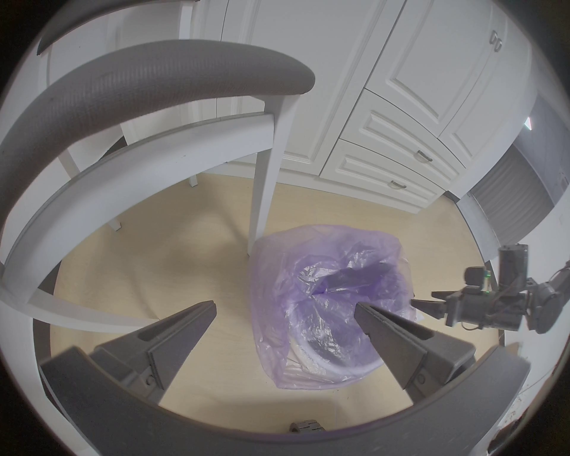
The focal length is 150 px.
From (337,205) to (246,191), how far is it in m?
0.403

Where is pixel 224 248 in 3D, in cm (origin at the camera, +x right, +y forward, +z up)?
(-18.0, 44.5, -6.0)

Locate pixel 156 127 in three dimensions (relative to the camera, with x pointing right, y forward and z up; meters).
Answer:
(-0.439, 0.370, 0.347)

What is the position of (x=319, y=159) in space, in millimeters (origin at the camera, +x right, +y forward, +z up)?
(133, 541, 257)

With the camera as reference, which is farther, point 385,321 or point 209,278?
point 209,278

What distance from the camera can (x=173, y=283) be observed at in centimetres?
35.1

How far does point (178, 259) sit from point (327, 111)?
0.621 metres

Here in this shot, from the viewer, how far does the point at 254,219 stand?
0.954ft

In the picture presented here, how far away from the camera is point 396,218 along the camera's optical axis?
0.752 metres

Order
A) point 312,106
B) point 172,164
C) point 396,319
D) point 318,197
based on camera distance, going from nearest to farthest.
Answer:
point 396,319
point 172,164
point 312,106
point 318,197

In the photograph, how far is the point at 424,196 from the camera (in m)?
0.682

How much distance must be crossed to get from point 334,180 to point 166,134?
24.94 inches

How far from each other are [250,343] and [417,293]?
27.89 inches

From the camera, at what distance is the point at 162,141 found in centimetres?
7.8

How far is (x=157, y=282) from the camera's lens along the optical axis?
33.8cm

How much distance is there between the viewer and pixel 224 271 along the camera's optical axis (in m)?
0.409

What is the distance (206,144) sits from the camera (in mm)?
106

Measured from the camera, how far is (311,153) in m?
0.519

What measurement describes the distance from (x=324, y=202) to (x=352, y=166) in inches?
7.61

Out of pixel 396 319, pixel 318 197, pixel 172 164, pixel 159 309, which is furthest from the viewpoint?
pixel 318 197

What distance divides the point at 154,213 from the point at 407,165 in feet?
3.314

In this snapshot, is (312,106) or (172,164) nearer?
(172,164)
